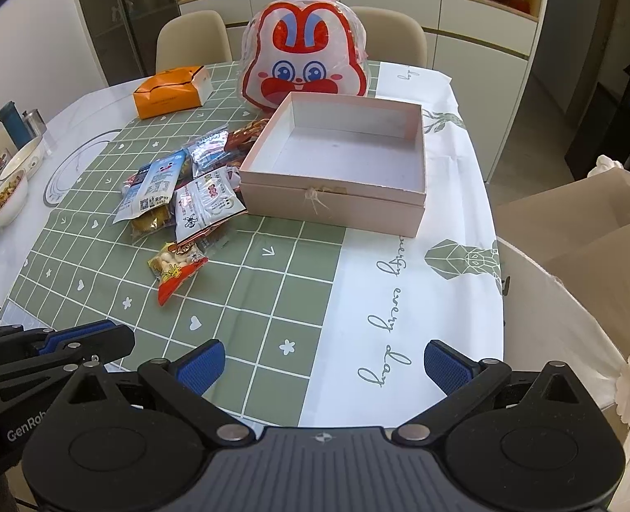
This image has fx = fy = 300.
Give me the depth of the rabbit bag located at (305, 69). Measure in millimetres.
About 410 mm.
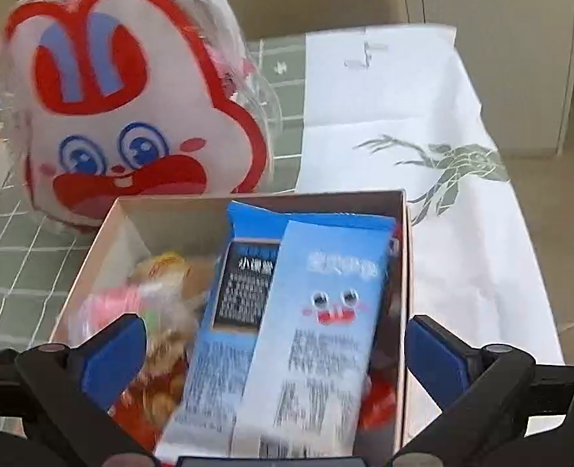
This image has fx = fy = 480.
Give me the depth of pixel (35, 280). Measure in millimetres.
About 373 mm.
